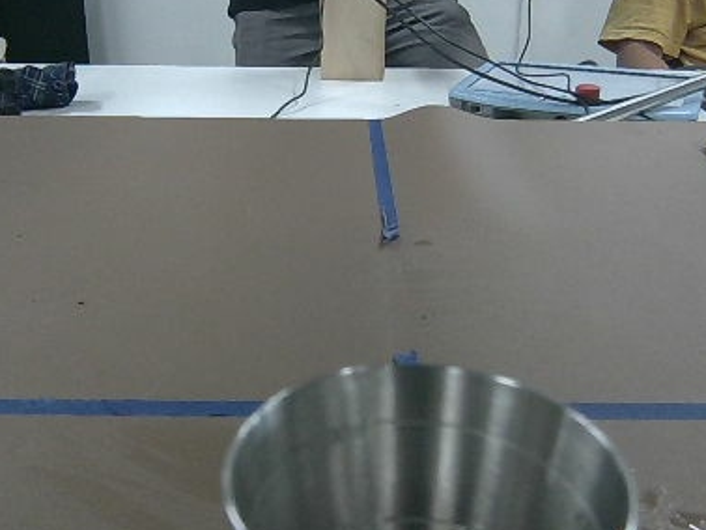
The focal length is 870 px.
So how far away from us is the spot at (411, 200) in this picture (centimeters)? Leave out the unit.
52.5
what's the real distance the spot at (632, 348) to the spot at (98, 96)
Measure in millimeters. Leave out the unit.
955
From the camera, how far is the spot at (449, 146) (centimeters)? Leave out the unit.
62.5
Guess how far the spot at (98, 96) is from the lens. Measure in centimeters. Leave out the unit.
116.1
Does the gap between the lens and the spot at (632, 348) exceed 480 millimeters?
No
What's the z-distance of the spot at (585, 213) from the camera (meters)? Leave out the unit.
0.505
